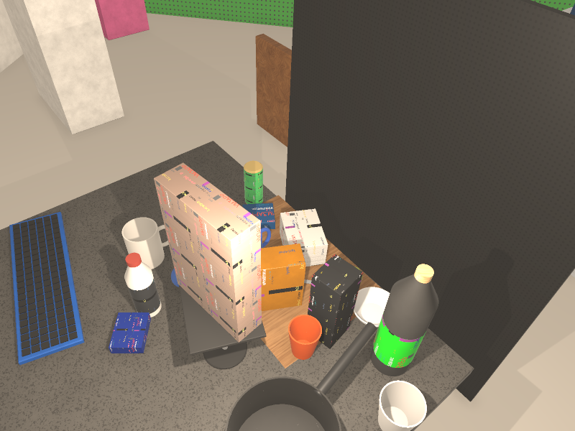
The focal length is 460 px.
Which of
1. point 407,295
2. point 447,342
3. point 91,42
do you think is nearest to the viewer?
point 407,295

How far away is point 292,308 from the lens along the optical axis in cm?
108.8

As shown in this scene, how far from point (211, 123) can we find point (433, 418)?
2017 mm

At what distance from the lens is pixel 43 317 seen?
102.9cm

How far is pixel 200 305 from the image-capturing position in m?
0.878

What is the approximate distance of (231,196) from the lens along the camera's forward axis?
4.447ft

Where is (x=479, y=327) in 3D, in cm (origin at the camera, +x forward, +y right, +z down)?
(143.2, 60.4, 35.4)

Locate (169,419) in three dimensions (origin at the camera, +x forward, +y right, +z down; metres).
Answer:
(0.899, -0.233, 0.402)

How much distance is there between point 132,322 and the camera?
1.016 metres

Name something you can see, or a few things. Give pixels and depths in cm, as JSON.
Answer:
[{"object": "keyboard", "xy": [43, 289], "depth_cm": 108.6}, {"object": "bottle", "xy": [405, 322], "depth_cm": 83.2}, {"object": "box", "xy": [213, 248], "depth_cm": 68.7}, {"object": "cup", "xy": [304, 334], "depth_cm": 101.4}]

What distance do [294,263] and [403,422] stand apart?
0.384 metres

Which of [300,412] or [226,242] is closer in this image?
[226,242]

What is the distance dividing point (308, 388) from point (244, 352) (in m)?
0.200

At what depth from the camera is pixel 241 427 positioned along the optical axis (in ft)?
2.916

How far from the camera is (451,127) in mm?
1185

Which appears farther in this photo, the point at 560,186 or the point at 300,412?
the point at 560,186

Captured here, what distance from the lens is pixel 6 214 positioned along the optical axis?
2.207 meters

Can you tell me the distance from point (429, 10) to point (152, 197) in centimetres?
89.4
